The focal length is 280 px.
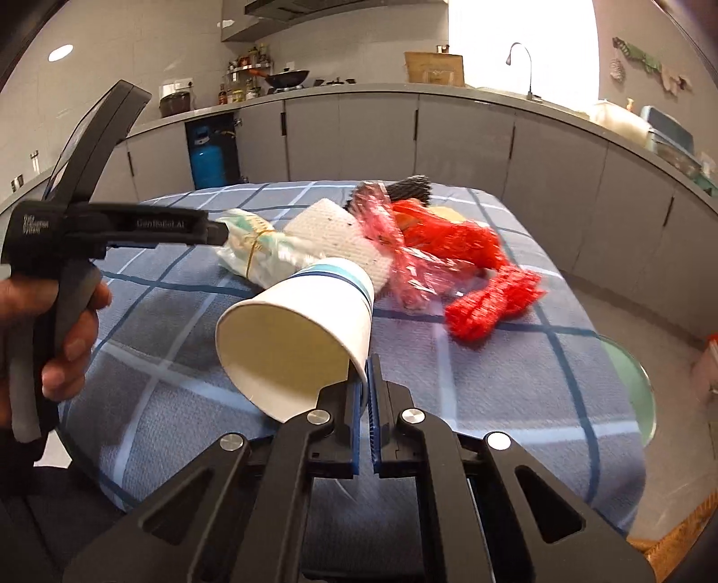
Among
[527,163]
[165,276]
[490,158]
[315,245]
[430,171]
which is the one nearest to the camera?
[315,245]

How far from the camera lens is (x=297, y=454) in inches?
2.46

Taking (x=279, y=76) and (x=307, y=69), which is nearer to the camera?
(x=279, y=76)

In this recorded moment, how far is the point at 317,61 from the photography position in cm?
152.9

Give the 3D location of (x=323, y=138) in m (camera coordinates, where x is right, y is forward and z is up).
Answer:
(-0.196, 1.329, 0.849)

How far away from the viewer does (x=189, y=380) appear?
0.539 feet

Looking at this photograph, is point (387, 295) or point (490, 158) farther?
point (490, 158)

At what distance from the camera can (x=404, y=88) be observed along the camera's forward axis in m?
0.974

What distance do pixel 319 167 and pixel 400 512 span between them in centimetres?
160.2

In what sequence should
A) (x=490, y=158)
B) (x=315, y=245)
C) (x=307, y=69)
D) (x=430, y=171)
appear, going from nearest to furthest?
(x=315, y=245), (x=490, y=158), (x=430, y=171), (x=307, y=69)

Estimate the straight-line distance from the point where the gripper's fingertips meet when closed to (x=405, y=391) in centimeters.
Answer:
3.7

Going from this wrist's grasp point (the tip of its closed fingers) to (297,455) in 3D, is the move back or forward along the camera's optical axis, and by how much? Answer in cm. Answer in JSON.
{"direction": "back", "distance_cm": 6.7}

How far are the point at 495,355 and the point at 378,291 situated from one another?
0.111 metres

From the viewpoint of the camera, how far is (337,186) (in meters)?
0.484

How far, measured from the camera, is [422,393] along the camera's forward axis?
6.51 inches

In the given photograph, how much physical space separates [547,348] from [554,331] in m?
0.027

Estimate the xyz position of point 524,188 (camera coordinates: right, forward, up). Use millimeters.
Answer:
(702, 968, 452)

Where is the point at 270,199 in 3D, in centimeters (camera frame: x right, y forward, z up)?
(-15.6, 45.0, 16.6)

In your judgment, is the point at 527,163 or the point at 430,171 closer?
the point at 527,163

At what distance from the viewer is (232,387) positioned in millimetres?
164

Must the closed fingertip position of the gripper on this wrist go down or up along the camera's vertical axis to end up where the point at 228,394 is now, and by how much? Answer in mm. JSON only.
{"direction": "down", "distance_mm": 29}

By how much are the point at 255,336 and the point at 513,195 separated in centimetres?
122.3

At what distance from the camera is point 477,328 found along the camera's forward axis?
0.185m

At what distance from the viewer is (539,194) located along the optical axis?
3.089ft

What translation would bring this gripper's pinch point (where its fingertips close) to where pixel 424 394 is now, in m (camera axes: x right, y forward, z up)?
(0.040, 0.036, -0.027)

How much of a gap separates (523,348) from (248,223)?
0.262 m

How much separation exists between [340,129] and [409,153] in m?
0.393
